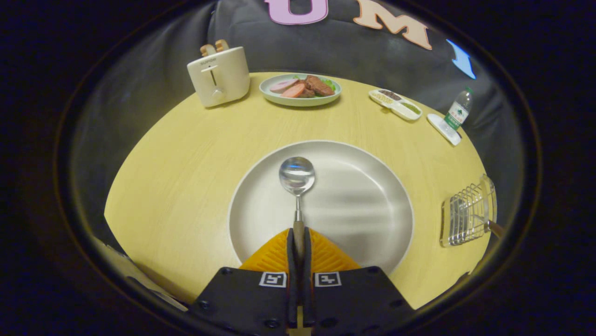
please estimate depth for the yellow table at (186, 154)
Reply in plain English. The yellow table at (186, 154) sits about 24.2 centimetres away.
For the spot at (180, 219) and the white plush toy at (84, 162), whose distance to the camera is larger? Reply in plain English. I don't see a white plush toy.
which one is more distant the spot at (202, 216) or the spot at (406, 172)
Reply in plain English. The spot at (406, 172) is the farther one.
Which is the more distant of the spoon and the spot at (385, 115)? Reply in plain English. The spot at (385, 115) is more distant.
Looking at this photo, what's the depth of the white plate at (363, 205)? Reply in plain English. The white plate at (363, 205) sits about 18.4 centimetres away.
